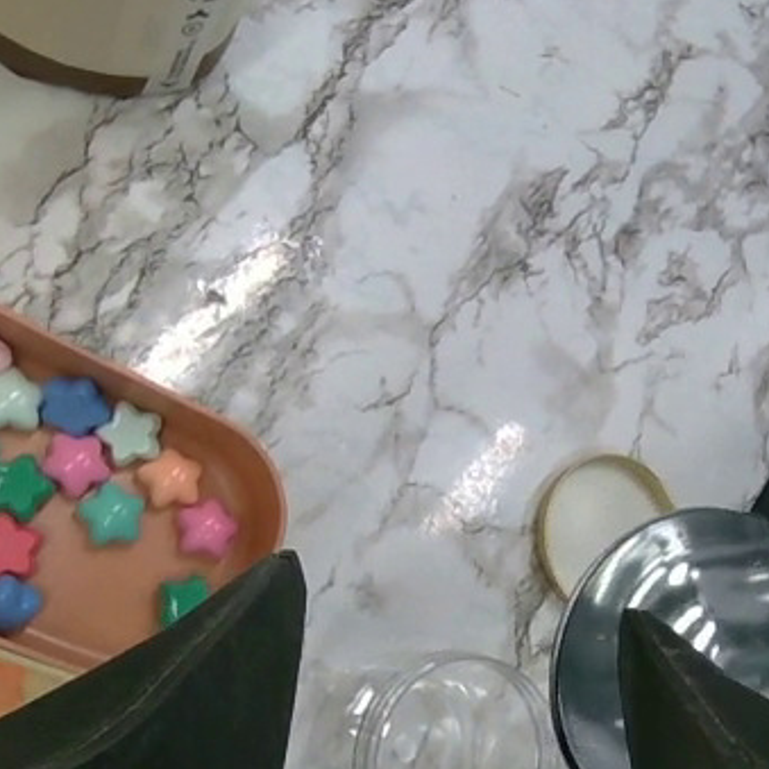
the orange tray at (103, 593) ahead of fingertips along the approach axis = 4.3 inches
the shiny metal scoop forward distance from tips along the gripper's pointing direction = 1.5 inches
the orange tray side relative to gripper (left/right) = left
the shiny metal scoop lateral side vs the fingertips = right
